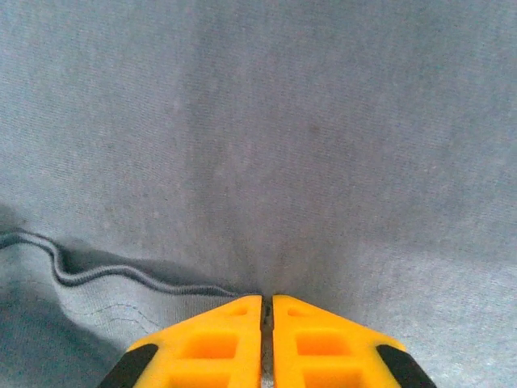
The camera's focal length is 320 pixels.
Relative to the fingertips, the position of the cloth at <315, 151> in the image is higher.
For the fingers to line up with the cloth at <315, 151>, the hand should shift 11 mm right.
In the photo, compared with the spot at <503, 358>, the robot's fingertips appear higher.
